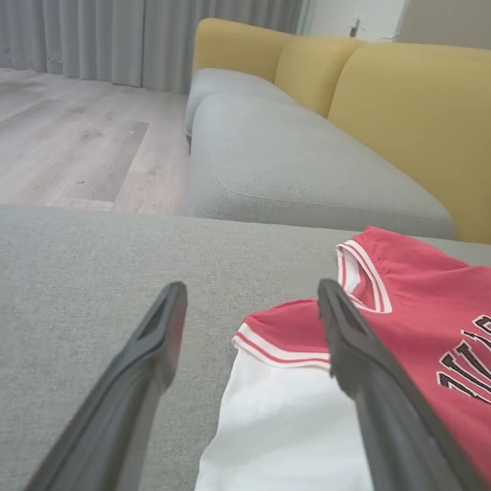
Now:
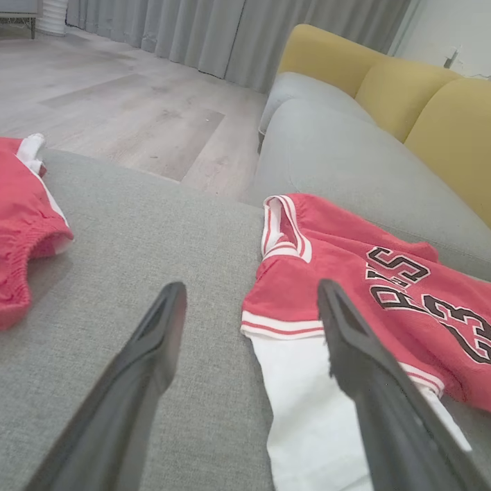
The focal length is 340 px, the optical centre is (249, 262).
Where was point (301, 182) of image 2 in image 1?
[227, 179]
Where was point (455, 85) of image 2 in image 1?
[363, 52]
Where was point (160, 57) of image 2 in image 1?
[70, 78]
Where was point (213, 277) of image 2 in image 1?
[130, 306]
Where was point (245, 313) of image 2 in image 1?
hidden
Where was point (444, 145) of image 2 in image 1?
[364, 112]
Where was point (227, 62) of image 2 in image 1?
[140, 70]
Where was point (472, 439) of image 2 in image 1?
hidden
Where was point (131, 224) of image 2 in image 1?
[34, 270]
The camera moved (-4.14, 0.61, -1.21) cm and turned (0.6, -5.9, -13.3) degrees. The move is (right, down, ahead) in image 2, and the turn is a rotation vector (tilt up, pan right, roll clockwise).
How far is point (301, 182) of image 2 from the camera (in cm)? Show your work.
Same point in image 1: (227, 179)
Lens distortion: small
With the camera's turn undone = (227, 179) rotated by (-0.6, 5.9, 13.3) degrees = (281, 184)
Shift in x = 281 - 301 = -20 px
Pixels from centre = 281 - 249 = 32 px
Depth = (focal length * move right - pixels from centre * move ahead) / shift = (340 * (-4.14) - 32 * (-1.21)) / (-20) = (-1407.6 - (-38.72)) / (-20) = -1368.88 / (-20) = 68.4 cm
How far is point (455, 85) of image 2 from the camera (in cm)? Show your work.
Same point in image 1: (363, 52)
Lens distortion: too large to triangulate
Depth ≈ 133.6 cm
